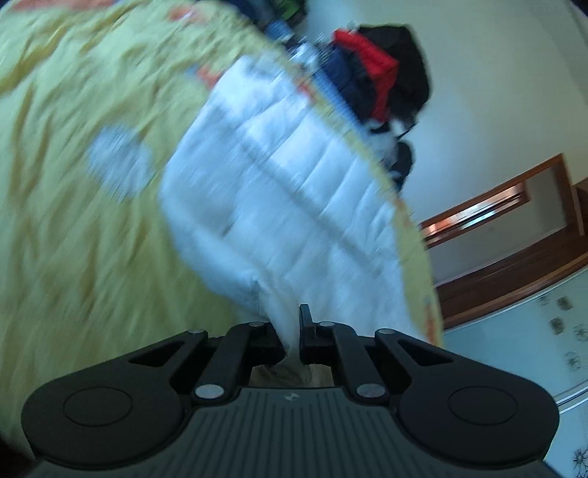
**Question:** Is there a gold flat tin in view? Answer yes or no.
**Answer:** no

